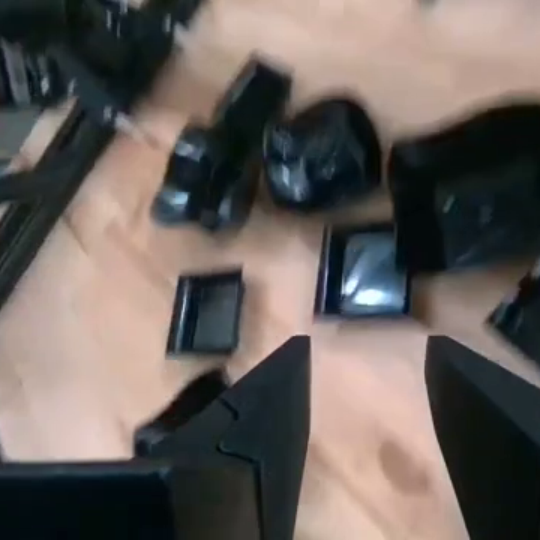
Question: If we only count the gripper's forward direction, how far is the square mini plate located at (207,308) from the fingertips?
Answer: About 0.227 meters.

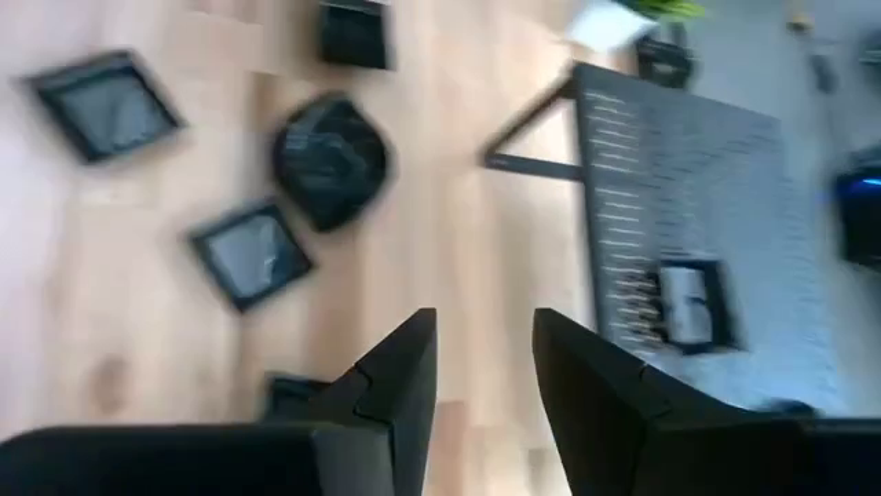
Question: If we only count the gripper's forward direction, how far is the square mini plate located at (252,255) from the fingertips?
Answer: About 0.182 meters.

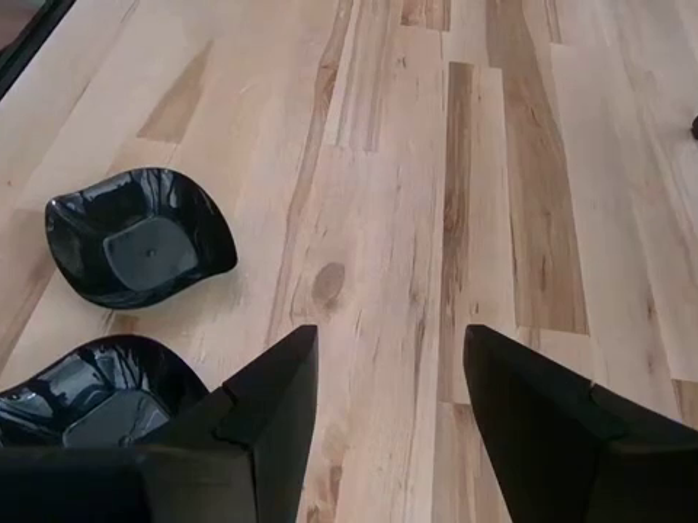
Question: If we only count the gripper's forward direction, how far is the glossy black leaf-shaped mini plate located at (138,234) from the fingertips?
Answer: About 0.170 meters.

